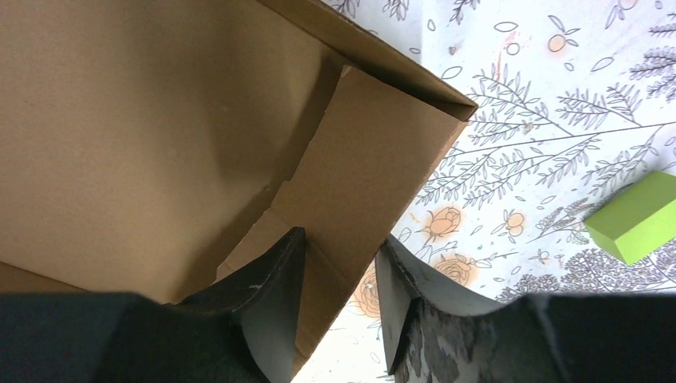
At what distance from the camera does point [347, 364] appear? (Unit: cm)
Maybe 23.5 cm.

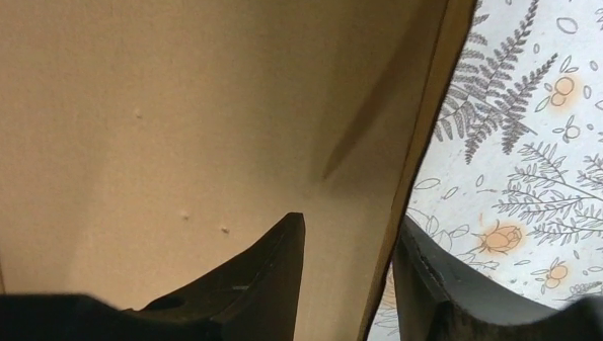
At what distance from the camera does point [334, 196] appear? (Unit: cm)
Maybe 20.5 cm.

